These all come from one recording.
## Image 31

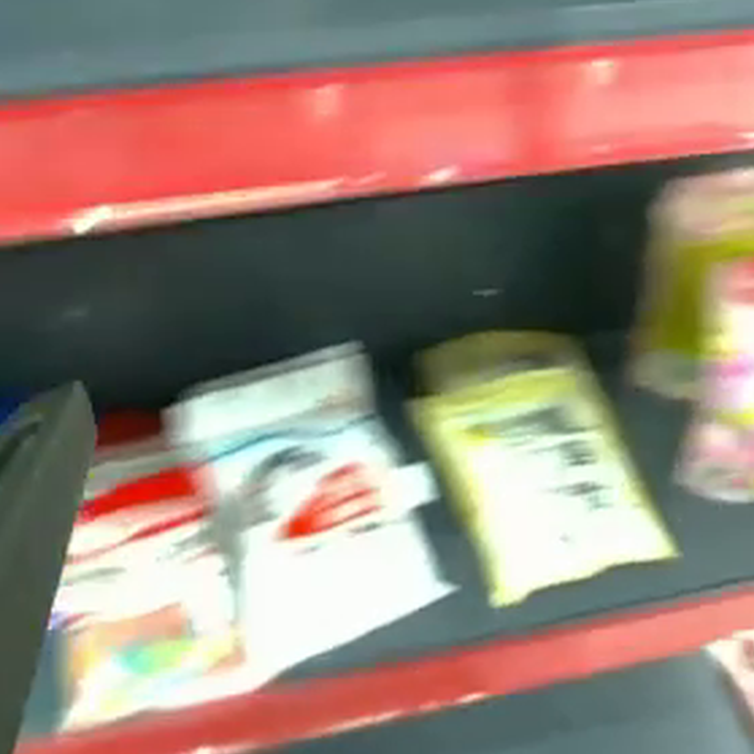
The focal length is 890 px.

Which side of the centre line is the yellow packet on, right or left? right
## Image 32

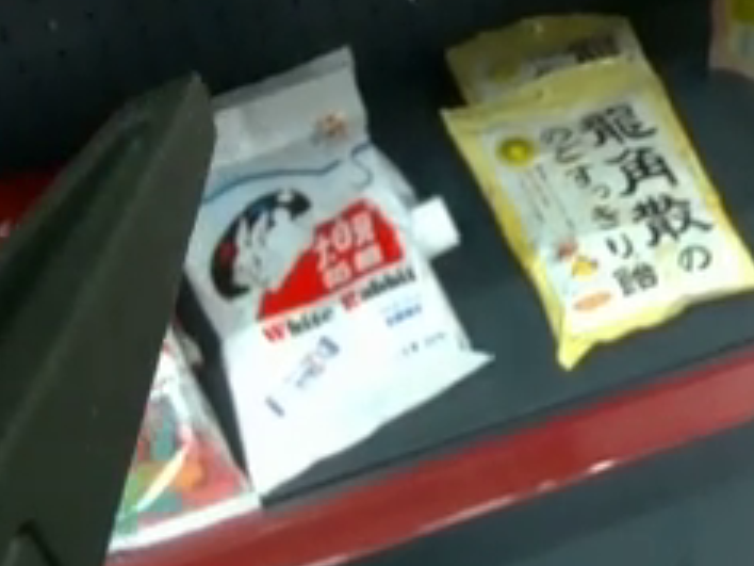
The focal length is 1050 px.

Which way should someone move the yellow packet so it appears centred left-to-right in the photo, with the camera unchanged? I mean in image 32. left
